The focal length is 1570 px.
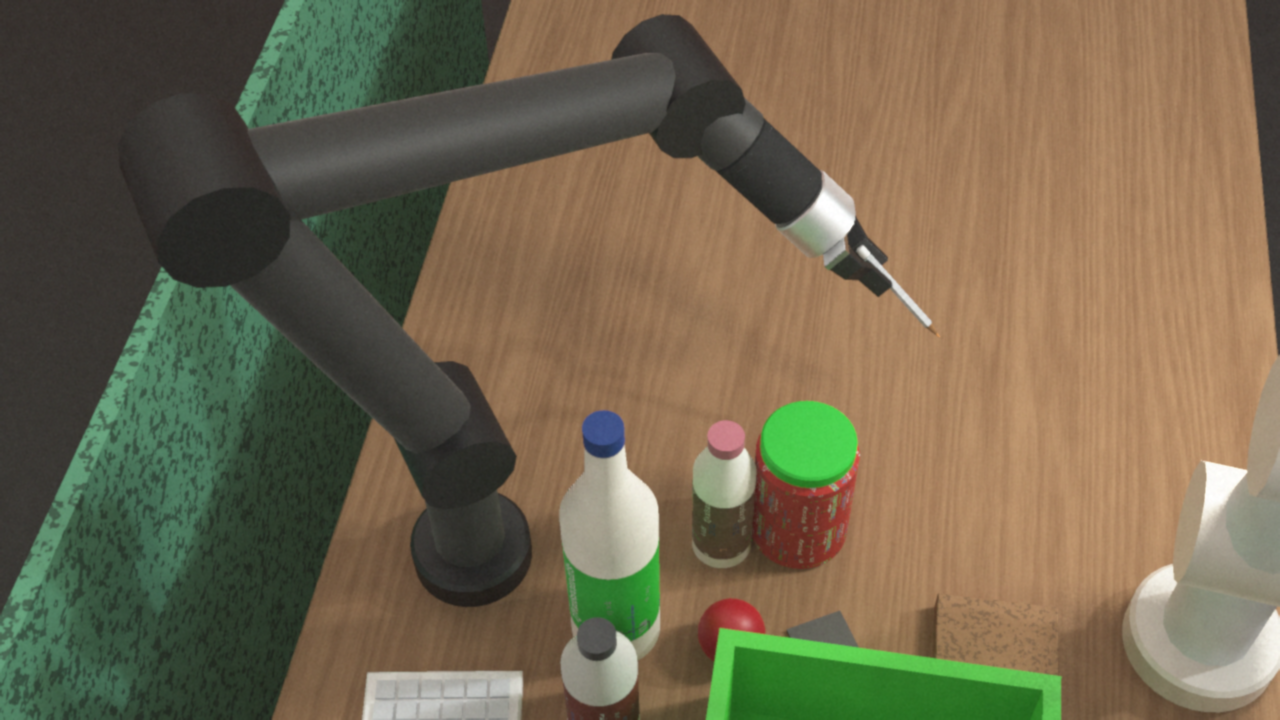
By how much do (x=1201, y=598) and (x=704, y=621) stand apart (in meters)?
0.39

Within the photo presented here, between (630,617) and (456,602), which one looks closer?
(630,617)

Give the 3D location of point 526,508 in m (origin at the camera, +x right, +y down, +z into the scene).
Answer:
(-0.103, 0.135, 1.421)

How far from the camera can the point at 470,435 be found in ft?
3.90

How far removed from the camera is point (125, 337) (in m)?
2.73

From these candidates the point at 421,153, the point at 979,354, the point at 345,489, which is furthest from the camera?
the point at 345,489

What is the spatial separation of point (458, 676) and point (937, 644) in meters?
0.40

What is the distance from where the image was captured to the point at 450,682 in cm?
130.1

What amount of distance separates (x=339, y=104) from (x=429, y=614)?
71.0 centimetres

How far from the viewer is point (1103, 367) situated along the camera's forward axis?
1505 mm

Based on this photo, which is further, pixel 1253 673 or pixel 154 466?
pixel 154 466

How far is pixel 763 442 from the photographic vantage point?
1.28m

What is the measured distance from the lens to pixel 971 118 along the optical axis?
171.0 cm

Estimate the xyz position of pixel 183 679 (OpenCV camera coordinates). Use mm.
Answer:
(-456, 319, 1563)

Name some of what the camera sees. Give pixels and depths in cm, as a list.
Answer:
- jar (804, 484): 126.9 cm

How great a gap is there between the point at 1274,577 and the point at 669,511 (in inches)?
20.29

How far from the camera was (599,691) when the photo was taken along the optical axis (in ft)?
3.92

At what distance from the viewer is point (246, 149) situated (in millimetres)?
926
